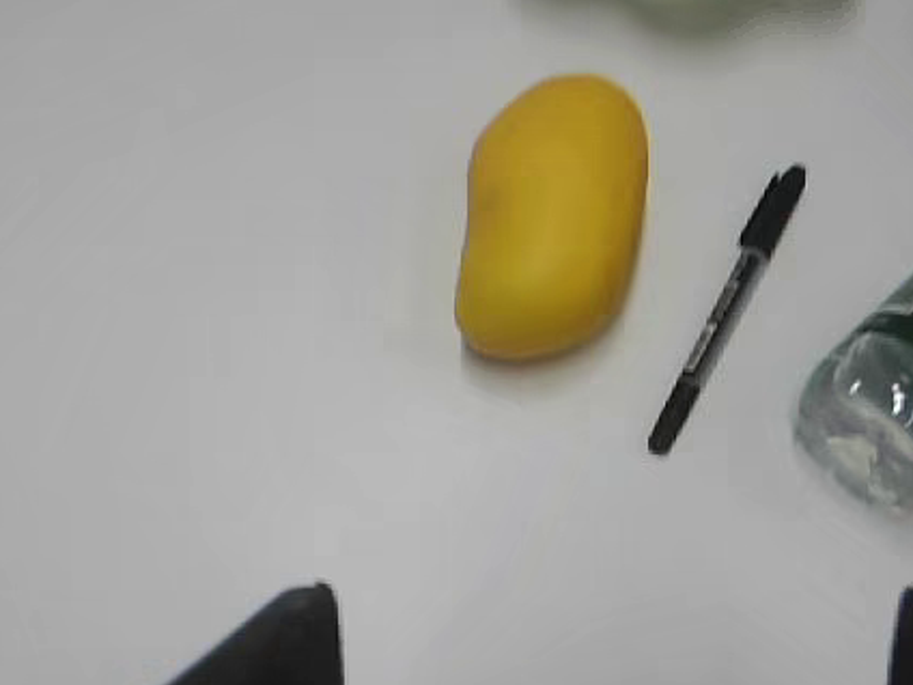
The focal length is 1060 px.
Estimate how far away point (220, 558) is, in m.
0.338
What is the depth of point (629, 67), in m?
0.453
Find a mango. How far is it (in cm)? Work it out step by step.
Position in the image: (558, 164)
Opposite edges: (540, 357), (568, 76)
Apparent span = √((568 - 540)² + (357 - 76)²) = 282 px
Physical span ≈ 10.4 cm
Depth = focal length · physical span / apparent span = 1060 · 10.4 / 282 = 39.1 cm
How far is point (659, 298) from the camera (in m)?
0.399
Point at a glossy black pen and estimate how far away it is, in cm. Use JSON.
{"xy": [765, 229], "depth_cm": 40.6}
